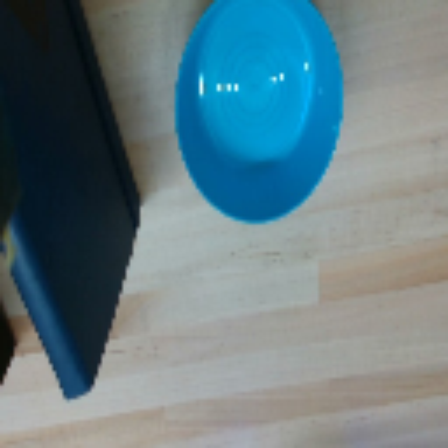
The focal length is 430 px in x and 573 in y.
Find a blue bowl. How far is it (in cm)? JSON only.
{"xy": [260, 103], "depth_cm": 33.2}
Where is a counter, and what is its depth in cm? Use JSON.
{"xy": [299, 334], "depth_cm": 41.0}
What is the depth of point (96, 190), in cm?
28.2
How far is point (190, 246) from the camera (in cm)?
37.6
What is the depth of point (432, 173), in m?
0.355
